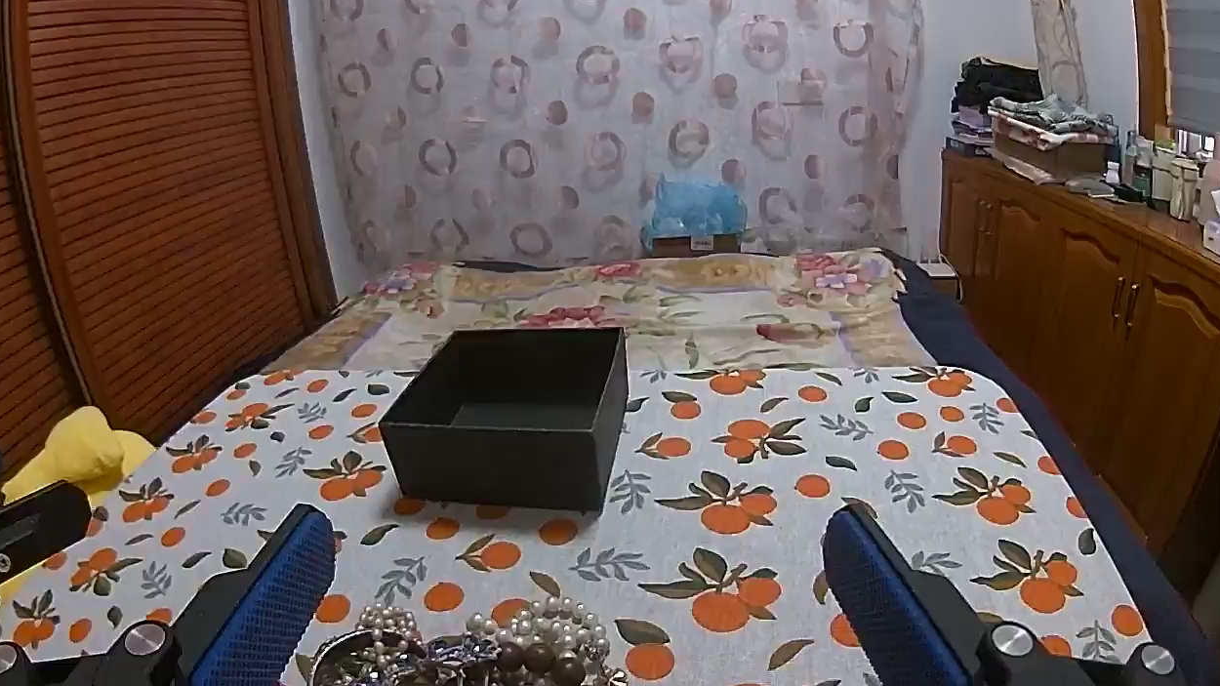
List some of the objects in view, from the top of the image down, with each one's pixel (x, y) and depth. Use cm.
1. blue plastic bag: [681, 208]; 212.5 cm
2. black box: [530, 418]; 42.7 cm

